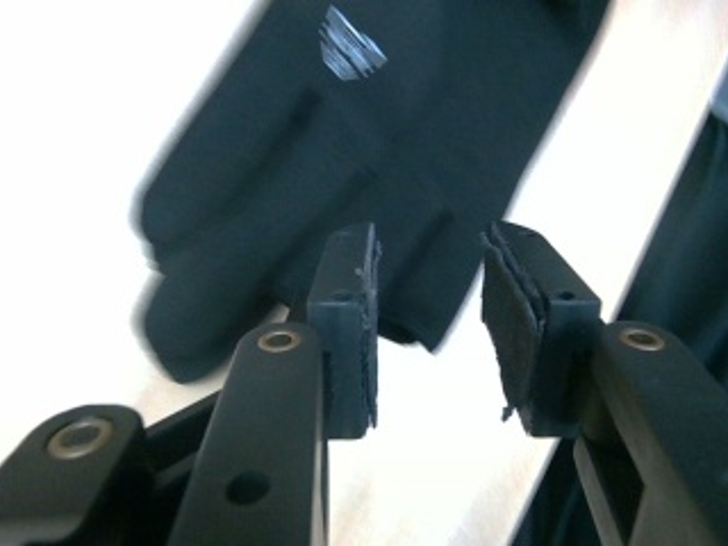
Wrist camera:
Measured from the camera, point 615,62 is 195 mm away.
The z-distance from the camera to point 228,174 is 162 mm.
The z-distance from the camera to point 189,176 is 162 mm.
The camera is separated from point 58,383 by 153 mm.
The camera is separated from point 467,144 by 179 mm.
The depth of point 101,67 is 161 mm.
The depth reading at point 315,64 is 168 mm.
